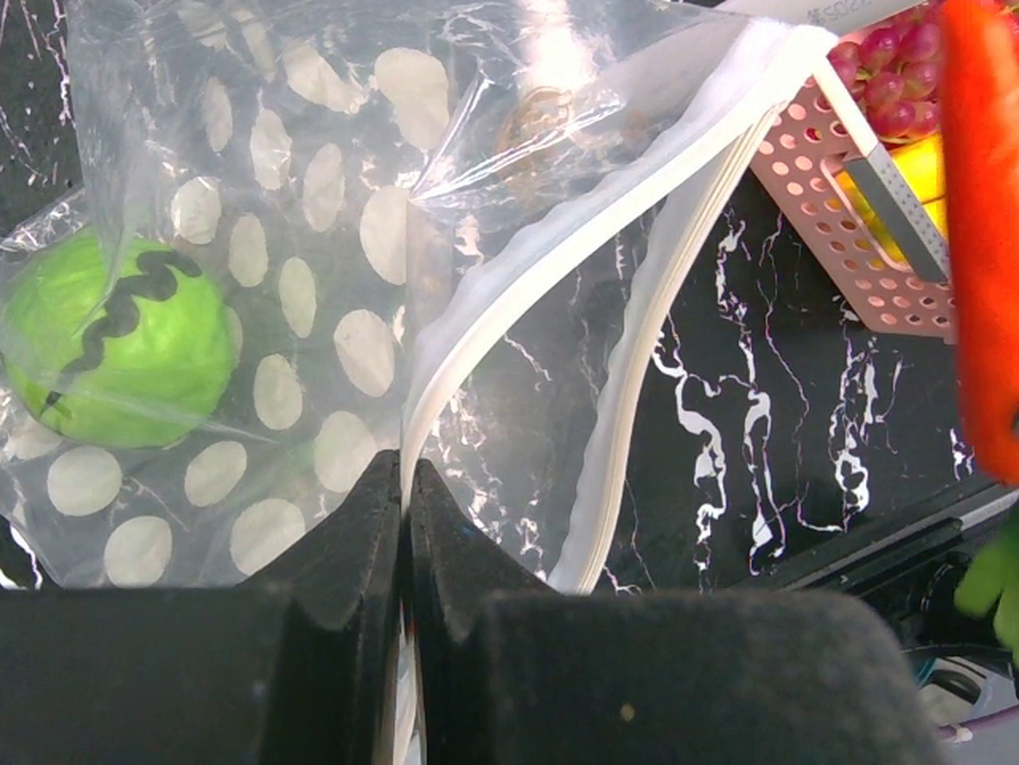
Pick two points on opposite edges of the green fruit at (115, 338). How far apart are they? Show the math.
True size ≈ 8.0 cm
Edge pixels: (98, 443), (132, 243)
Size in pixels = sqrt((132 - 98)^2 + (443 - 243)^2) = 203 px
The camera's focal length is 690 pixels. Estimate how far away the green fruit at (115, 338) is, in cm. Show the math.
Distance from the camera = focal length * true size / size in pixels = 690 * 8.0 / 203 = 27.2 cm
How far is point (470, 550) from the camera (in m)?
0.092
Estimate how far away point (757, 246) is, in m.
0.396
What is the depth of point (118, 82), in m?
0.287
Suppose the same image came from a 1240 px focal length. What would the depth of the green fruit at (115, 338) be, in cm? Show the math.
Distance from the camera = focal length * true size / size in pixels = 1240 * 8.0 / 203 = 48.9 cm
